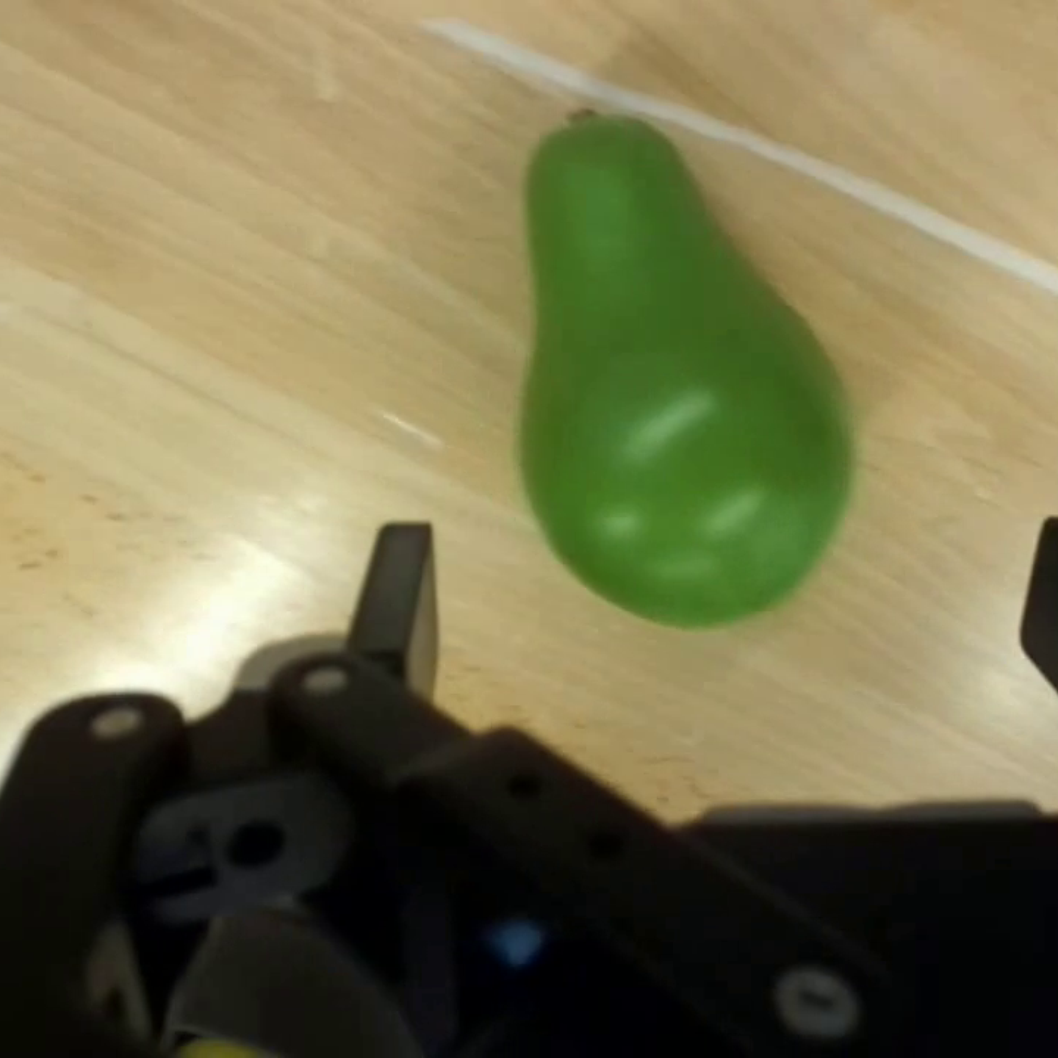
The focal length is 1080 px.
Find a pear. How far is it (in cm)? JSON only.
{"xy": [682, 426], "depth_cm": 17.7}
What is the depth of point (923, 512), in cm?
24.0
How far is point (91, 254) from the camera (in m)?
0.246
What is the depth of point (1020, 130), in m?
0.210
